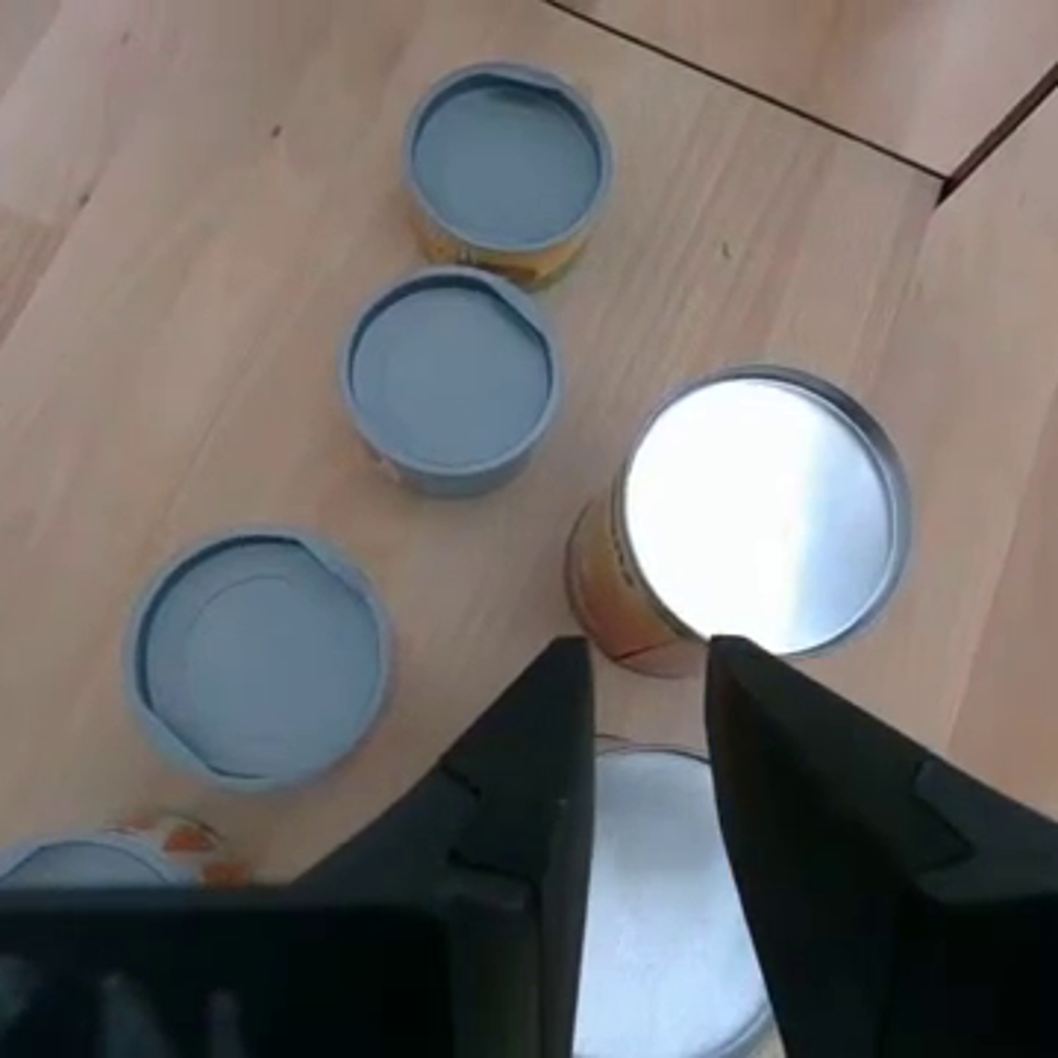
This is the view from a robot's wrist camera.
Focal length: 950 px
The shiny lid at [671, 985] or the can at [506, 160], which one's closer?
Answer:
shiny lid
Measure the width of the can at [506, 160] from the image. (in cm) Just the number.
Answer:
6.5
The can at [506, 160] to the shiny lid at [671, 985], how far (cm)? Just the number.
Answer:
23.7
